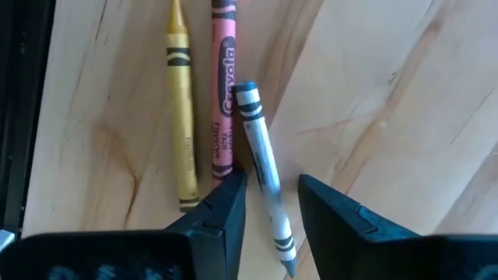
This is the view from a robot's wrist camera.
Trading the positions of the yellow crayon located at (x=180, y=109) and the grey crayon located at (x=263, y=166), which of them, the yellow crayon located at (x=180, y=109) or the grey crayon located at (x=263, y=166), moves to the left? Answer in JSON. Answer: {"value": "the grey crayon"}
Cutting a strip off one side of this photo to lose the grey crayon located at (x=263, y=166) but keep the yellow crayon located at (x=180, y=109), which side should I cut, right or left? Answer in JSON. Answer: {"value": "right"}
